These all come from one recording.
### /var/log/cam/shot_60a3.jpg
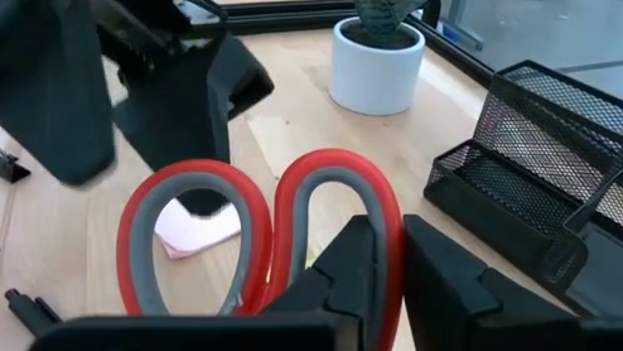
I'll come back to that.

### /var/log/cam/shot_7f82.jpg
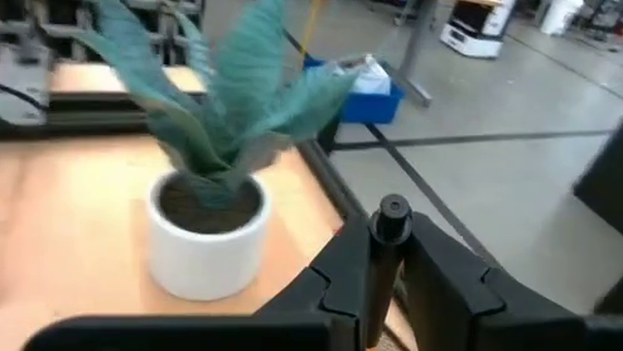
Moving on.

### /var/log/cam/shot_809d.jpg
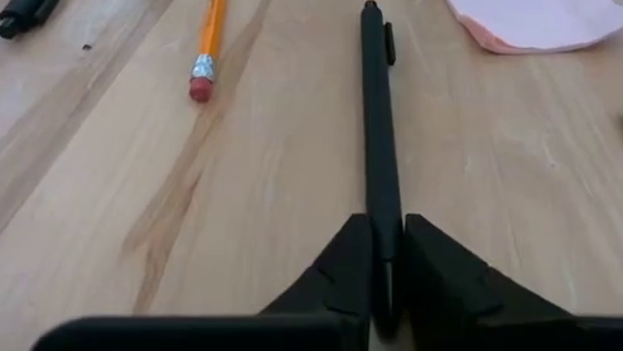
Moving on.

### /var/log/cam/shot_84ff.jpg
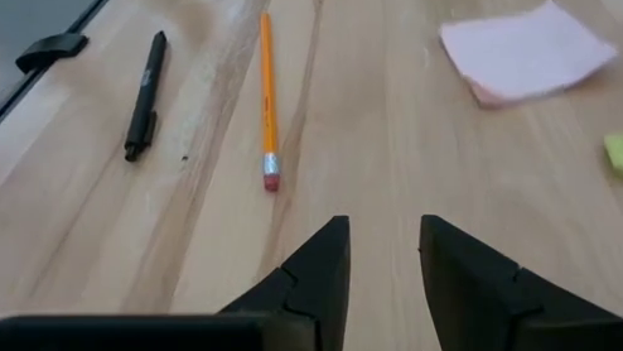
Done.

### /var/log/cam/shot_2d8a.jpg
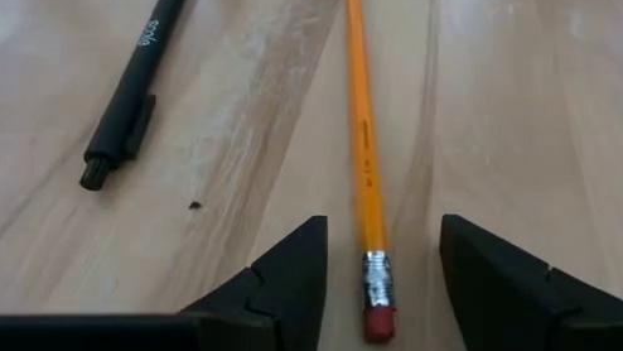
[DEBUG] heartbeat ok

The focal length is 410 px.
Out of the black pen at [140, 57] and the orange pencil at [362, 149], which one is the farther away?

The black pen

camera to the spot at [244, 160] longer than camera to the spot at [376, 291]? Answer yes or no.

Yes

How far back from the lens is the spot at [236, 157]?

13.5 centimetres

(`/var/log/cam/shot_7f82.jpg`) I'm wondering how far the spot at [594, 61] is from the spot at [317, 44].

386.6 centimetres

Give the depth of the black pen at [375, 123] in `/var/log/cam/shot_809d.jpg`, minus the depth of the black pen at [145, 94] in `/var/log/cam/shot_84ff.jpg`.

-14.5 centimetres

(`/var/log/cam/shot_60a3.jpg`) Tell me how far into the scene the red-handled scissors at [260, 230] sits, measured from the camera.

10.2 centimetres

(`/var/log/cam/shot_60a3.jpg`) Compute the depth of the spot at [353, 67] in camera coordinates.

40.3 centimetres

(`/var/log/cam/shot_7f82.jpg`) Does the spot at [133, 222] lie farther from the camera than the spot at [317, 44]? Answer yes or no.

No

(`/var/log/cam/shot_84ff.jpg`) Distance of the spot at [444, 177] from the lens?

18.5 centimetres

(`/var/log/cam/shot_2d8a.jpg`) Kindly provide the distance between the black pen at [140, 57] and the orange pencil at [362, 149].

9.4 centimetres

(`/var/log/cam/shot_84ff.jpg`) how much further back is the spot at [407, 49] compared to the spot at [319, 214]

6.5 centimetres

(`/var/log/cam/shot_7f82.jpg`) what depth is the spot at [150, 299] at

33.5 centimetres

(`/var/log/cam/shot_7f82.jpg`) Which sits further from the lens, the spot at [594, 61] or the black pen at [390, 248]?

The spot at [594, 61]

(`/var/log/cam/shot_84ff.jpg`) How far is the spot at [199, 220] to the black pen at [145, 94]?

11.8 centimetres

